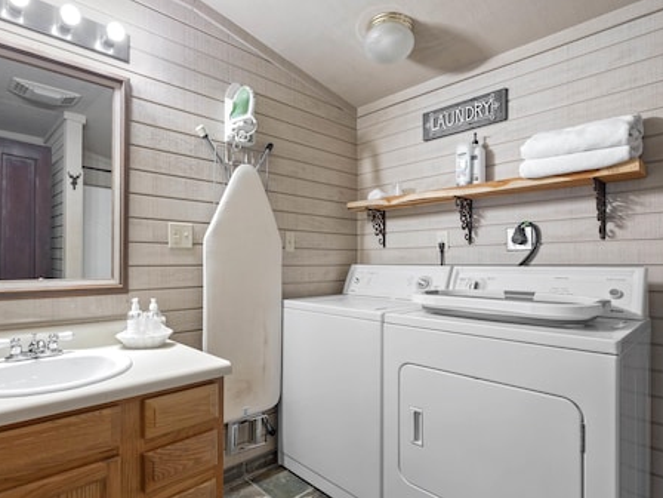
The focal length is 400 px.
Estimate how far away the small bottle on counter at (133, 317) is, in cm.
161.8
